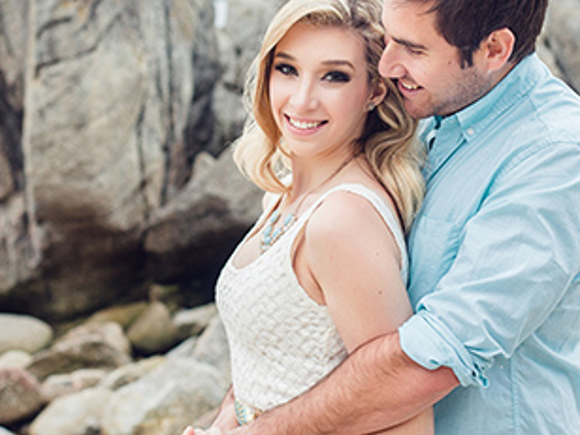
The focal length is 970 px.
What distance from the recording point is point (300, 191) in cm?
283

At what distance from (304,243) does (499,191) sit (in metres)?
0.52

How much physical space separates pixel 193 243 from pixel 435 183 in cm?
1032

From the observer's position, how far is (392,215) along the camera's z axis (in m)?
2.53

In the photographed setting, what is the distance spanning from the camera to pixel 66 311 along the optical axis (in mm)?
13137

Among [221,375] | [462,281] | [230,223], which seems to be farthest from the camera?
[230,223]

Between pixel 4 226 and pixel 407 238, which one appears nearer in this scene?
pixel 407 238

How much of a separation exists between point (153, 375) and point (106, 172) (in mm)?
4137

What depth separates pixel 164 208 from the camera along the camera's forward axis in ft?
41.6

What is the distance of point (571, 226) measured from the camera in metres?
2.24

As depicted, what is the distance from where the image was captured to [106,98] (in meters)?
12.0

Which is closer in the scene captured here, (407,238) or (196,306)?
(407,238)

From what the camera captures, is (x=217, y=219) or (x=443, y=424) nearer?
(x=443, y=424)

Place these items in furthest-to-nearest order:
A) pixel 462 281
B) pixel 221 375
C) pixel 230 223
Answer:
pixel 230 223, pixel 221 375, pixel 462 281

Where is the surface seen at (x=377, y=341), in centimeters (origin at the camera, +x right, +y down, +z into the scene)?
(21, 30, 234)

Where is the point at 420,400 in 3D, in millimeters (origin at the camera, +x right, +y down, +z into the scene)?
(306, 426, 2280)

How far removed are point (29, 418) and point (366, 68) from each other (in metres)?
7.47

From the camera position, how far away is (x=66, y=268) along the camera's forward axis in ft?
42.4

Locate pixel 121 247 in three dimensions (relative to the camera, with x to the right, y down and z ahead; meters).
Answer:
(-2.20, 0.39, 12.79)

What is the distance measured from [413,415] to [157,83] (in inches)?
419

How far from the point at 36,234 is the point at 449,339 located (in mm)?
11067

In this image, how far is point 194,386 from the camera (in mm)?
8151

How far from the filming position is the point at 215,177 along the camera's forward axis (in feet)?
41.1
